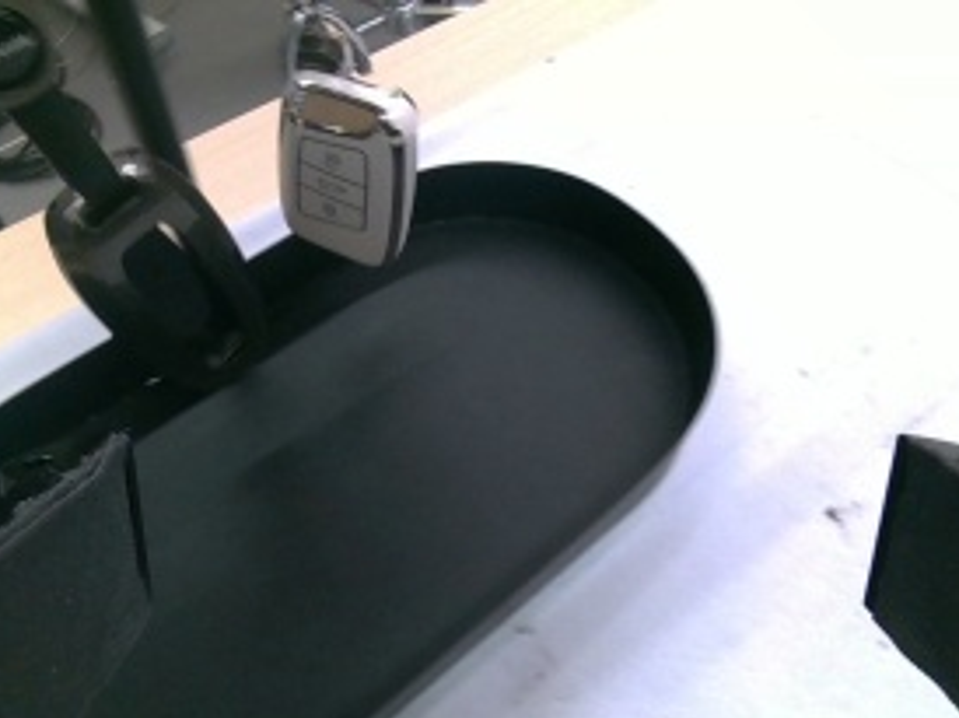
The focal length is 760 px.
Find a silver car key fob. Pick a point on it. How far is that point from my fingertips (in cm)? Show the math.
Where the fingertips would meet: pixel (495, 470), depth: about 11.4 cm
Silver car key fob: pixel (351, 120), depth: about 20.3 cm
Ahead = object depth - fingertip depth = 20.3 - 11.4 = 8.9 cm
Right of the fingertips: about -3.1 cm
Down from the fingertips: about -8.8 cm
Distance = sqrt(ahead^2 + right^2 + down^2) = sqrt(8.9^2 + (-3.1)^2 + (-8.8)^2) = 12.9 cm
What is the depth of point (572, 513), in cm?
25.8
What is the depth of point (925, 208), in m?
0.331
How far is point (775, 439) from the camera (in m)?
0.274
